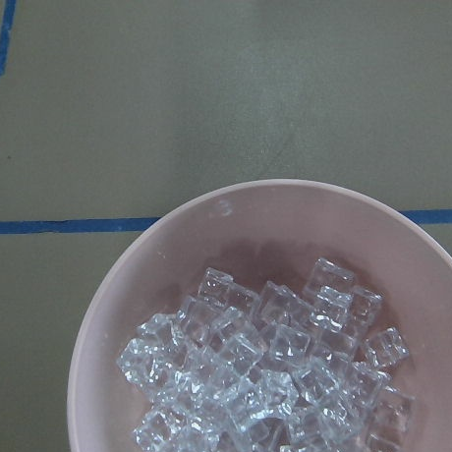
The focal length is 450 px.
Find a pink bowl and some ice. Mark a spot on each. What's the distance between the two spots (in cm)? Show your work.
Pink bowl: pixel (260, 231), depth ~ 27.0 cm
Ice: pixel (385, 348), depth ~ 27.3 cm
Offset across the image ~ 10.3 cm
Depth offset = 27.3 - 27.0 = 0.3 cm
Distance = sqrt(offset across the image**2 + depth offset**2) = sqrt(10.3**2 + 0.3**2) = 10.3 cm
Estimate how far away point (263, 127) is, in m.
0.350
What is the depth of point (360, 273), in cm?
28.0
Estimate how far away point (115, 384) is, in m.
0.251
